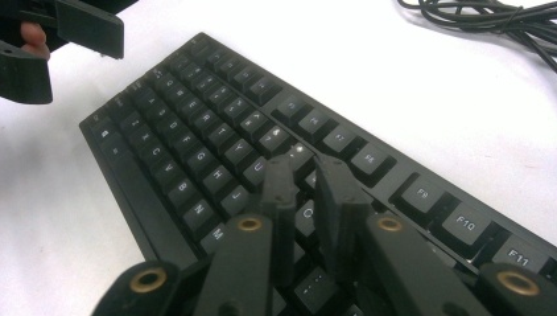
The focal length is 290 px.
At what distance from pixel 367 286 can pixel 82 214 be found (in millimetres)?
198

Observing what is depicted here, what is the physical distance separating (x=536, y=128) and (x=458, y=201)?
76mm

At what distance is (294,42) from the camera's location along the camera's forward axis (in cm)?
24.1

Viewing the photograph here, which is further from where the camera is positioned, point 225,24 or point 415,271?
point 225,24

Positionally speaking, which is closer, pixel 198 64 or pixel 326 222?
pixel 326 222

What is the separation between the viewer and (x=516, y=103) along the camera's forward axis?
0.16 metres

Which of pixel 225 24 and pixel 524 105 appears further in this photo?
pixel 225 24

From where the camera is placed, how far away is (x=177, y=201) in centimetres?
15.6

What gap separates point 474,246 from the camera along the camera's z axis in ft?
0.35

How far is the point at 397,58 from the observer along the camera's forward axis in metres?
0.20

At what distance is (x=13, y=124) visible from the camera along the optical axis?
27.3cm

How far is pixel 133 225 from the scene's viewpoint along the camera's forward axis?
0.16 metres

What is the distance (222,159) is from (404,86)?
0.413 ft

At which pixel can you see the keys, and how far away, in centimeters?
(199, 156), 16.8 centimeters

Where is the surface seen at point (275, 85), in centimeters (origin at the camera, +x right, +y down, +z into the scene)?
(-0.2, -4.6, 18.4)

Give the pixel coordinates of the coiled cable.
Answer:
[486, 13]

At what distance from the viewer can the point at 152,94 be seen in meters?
0.21

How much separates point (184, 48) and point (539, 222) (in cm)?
25.8

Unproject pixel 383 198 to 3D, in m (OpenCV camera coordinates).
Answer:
(0.047, 0.018, 0.129)
